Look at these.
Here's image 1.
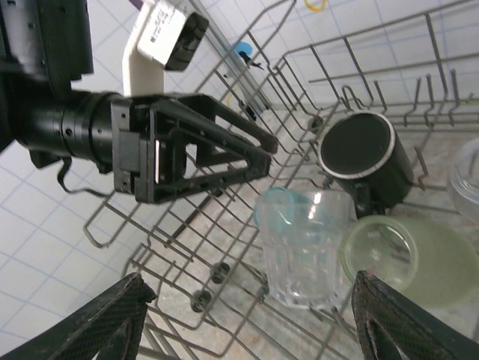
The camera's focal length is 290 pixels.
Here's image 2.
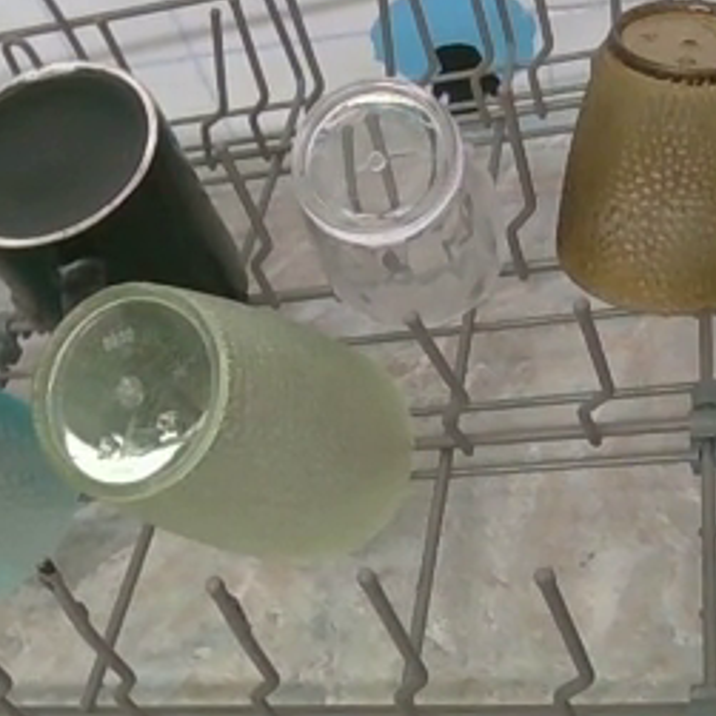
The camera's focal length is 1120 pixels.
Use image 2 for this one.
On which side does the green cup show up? Left
